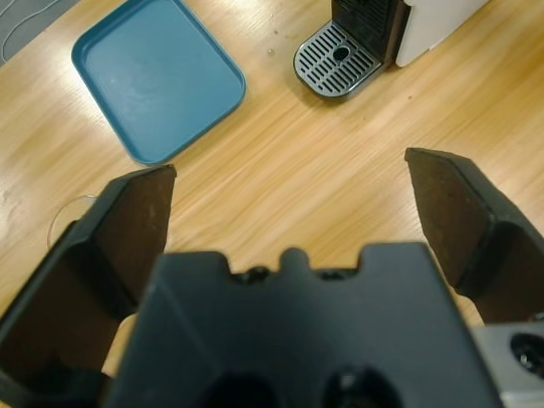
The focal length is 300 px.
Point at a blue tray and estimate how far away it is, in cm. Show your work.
Location: (161, 78)
Edge pixels: (104, 114), (208, 33)
Span in pixels = sqrt((208 - 104)^2 + (114 - 33)^2) = 132 px
Physical span ≈ 17.2 cm
Distance = focal length * physical span / span in pixels = 300 * 17.2 / 132 = 39.1 cm
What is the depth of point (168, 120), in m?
0.377
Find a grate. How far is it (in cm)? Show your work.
Location: (332, 65)
Edge pixels: (311, 88), (355, 40)
Span in pixels = sqrt((355 - 311)^2 + (88 - 40)^2) = 65 px
Physical span ≈ 7.3 cm
Distance = focal length * physical span / span in pixels = 300 * 7.3 / 65 = 33.7 cm
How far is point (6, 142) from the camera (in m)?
0.406
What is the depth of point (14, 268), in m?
0.364
